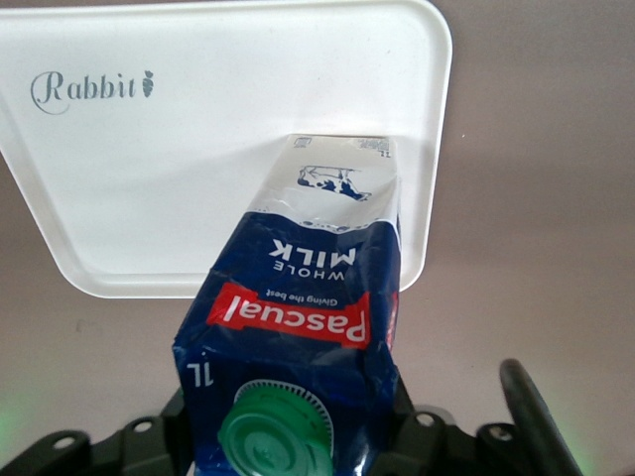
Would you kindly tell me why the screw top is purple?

The screw top is actually green, not purple.

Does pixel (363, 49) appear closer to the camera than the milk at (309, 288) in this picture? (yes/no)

No

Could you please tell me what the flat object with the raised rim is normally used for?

Carrying or serving items

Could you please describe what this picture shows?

A robot gripper is holding a carton of Pascual whole milk over a white tray on a plain brownish-grey surface.

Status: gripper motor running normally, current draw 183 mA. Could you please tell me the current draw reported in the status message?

The reported current draw is 183 mA.

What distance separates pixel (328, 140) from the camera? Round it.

Approximately 26 centimeters

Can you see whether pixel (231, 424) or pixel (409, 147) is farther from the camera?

Pixel (409, 147)

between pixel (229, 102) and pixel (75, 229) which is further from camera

Pixel (75, 229)

